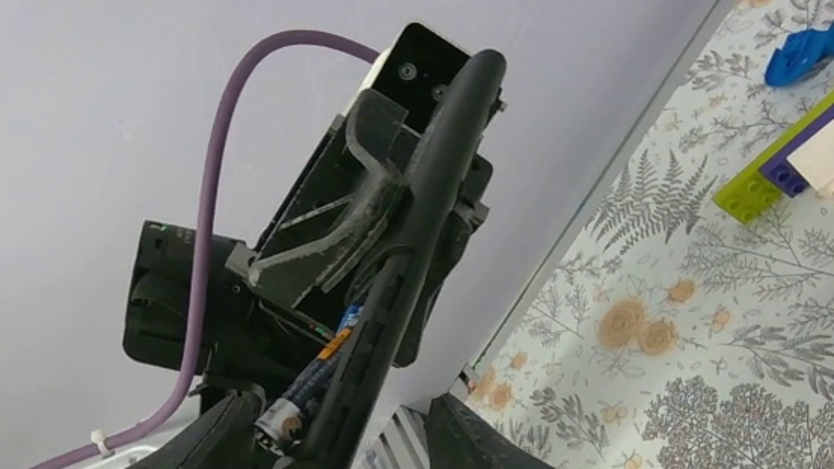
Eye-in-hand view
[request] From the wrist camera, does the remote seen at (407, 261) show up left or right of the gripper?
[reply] right
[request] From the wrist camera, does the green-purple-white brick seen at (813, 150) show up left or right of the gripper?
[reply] right
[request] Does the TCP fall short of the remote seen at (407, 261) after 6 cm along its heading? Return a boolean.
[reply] false
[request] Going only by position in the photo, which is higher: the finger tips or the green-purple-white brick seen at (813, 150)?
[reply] the green-purple-white brick seen at (813, 150)
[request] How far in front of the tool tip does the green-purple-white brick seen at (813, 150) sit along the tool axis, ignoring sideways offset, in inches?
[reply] 10.1 in
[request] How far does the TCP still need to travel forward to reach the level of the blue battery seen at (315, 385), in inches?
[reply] 0.2 in
